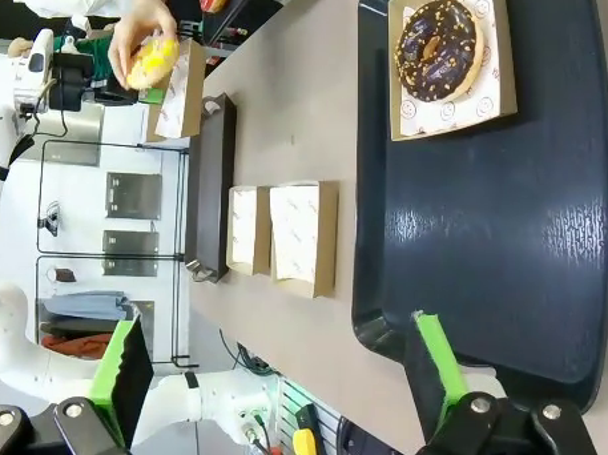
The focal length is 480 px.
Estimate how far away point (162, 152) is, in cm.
425.6
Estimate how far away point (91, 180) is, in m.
4.02
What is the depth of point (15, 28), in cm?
381.8
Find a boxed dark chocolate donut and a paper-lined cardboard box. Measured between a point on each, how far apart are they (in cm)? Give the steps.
Boxed dark chocolate donut: at (453, 83), depth ≈ 36.2 cm
Paper-lined cardboard box: at (248, 230), depth ≈ 82.0 cm
Difference in the image plane ≈ 23.9 cm
Depth difference = 82.0 − 36.2 = 45.8 cm
Distance = √(difference in the image plane² + depth difference²) = √(23.9² + 45.8²) = 51.7 cm
